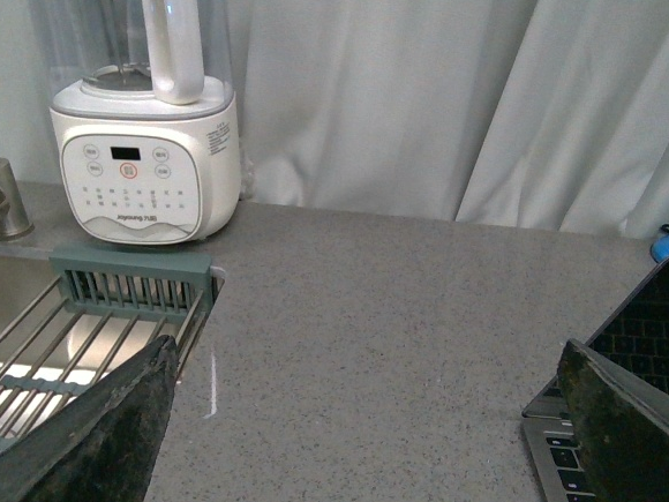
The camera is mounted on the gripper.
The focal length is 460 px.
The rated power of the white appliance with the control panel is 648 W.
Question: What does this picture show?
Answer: It shows a grey countertop with a white kitchen appliance and a metal-rod rack on the left, seen between the dark fingers of a gripper.

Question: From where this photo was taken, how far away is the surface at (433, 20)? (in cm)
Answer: 56.4 cm

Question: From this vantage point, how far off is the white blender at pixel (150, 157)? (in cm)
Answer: 49.3 cm

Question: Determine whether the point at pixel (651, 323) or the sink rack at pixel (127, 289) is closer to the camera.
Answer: the point at pixel (651, 323)

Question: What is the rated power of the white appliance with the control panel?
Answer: 648 W

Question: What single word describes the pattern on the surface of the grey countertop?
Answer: Speckled

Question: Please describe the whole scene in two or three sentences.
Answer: A grey countertop stands before a pale curtain, with a white appliance with a control panel and a clear upper section at the back left. Below the appliance, a rack of metal rods with a grey-green slotted end sits over a recess in the counter. Dark gripper fingers enter from the lower left and right, and a dark object with a grid pattern and a silver-coloured part is partly visible at the right.

